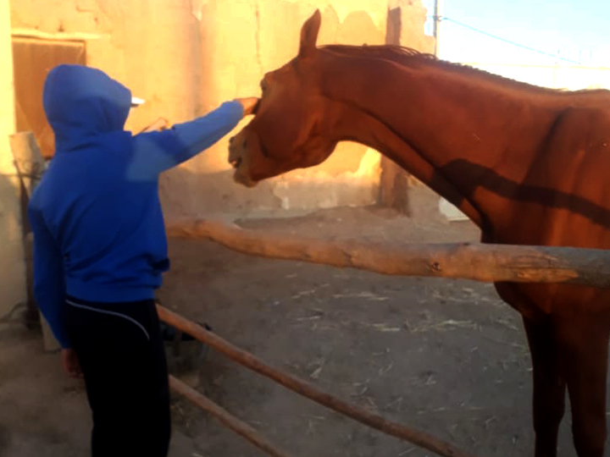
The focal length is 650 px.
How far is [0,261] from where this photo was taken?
395 cm

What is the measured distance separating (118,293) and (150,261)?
0.12 metres

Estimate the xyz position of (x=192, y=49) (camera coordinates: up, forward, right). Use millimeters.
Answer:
(1596, 5814, -1000)

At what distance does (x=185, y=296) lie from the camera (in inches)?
185

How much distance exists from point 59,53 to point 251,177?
3198mm

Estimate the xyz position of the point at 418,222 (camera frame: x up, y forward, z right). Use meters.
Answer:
(0.06, 6.62, 1.15)

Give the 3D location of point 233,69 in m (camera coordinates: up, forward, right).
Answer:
(1.46, 5.99, -0.66)

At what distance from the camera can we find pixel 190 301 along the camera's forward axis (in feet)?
15.2

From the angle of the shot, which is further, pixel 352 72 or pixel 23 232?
pixel 23 232

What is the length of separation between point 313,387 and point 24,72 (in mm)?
3829

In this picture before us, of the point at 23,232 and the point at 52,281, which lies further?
the point at 23,232

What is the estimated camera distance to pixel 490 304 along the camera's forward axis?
487 centimetres

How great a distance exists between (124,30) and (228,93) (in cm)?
105

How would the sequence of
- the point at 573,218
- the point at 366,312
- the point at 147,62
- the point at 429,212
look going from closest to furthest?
the point at 573,218, the point at 366,312, the point at 147,62, the point at 429,212

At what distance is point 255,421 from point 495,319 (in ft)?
6.67

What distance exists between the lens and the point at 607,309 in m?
2.09

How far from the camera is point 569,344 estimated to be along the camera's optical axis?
211 centimetres

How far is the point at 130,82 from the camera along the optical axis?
555 centimetres

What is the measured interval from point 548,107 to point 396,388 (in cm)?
190

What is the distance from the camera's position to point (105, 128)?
65.4 inches

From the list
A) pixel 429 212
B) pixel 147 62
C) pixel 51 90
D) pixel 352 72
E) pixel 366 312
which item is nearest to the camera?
pixel 51 90

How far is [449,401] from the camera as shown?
3.49 meters
